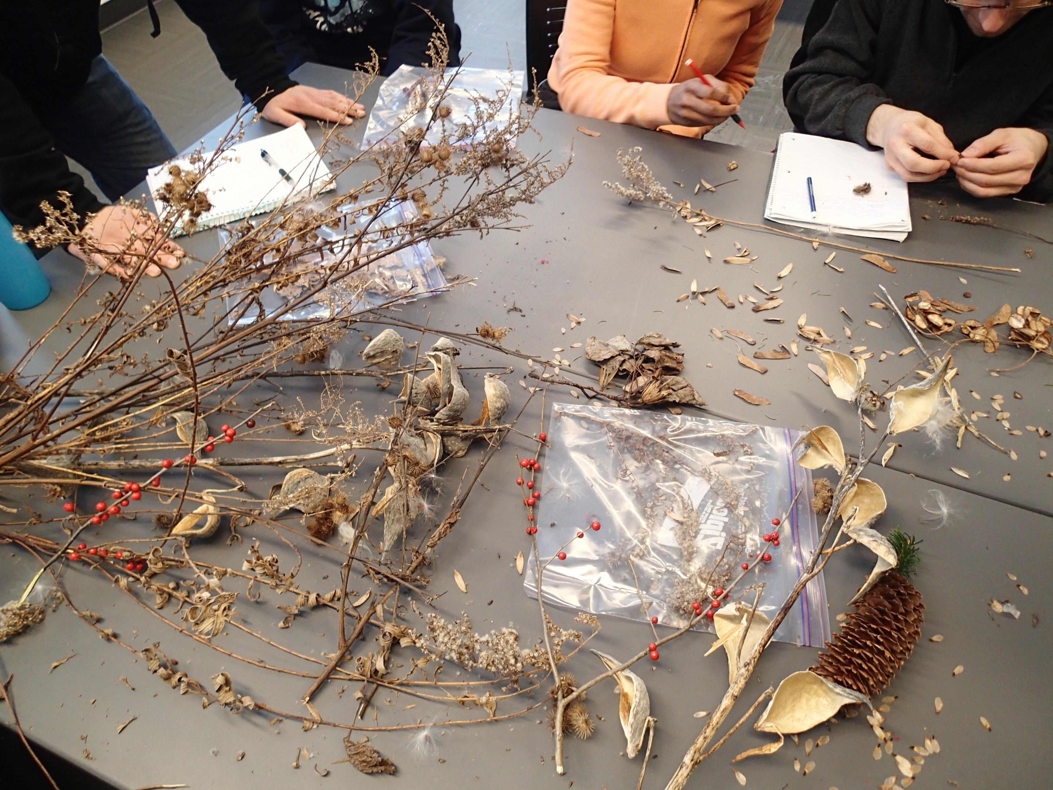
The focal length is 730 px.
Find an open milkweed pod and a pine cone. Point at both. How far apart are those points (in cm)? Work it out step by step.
Open milkweed pod: at (805, 704), depth ≈ 57.7 cm
Pine cone: at (875, 637), depth ≈ 61.1 cm
Gap in the image plane ≈ 8.3 cm
Depth gap = 61.1 − 57.7 = 3.4 cm
Straight-line distance = √(gap in the image plane² + depth gap²) = √(8.3² + 3.4²) = 9.0 cm
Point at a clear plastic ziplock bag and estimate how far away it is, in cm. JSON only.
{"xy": [673, 517], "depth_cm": 70.8}
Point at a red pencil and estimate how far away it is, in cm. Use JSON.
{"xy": [710, 85], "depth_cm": 100.6}
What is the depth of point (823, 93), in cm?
107.9
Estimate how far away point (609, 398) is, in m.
0.786
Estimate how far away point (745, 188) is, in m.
0.998
